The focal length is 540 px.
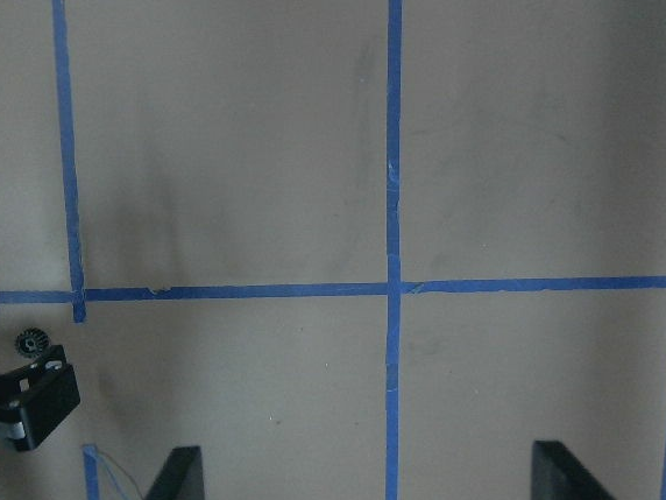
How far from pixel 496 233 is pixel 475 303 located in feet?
0.189

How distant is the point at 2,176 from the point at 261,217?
195 millimetres

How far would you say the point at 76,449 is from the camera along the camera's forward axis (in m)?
0.432

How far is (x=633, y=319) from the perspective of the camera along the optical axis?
441 mm

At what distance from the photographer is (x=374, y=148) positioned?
0.413 metres

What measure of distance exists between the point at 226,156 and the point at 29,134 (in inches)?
5.73

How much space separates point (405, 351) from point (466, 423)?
0.081m

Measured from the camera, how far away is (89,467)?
434 millimetres

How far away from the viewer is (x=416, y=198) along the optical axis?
16.51 inches

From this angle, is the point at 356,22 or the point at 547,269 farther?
the point at 547,269

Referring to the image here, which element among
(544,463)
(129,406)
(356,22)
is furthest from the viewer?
(129,406)

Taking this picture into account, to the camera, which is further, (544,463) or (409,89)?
(409,89)

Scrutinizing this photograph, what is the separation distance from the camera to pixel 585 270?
0.434 m

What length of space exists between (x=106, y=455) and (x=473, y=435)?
30.1 cm

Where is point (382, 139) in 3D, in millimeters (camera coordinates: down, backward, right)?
(-84, -412, 37)

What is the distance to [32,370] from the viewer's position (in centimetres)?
35.4

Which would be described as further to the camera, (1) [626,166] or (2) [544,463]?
(1) [626,166]

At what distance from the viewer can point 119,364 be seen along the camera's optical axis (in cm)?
42.4

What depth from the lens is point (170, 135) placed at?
404mm

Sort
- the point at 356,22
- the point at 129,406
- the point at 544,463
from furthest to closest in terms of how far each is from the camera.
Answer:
1. the point at 129,406
2. the point at 356,22
3. the point at 544,463

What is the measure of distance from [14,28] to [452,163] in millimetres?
336

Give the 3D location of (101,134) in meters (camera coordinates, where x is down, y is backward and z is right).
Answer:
(-0.086, -0.401, -0.172)

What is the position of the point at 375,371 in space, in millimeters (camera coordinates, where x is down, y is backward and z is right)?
(98, -436, 34)
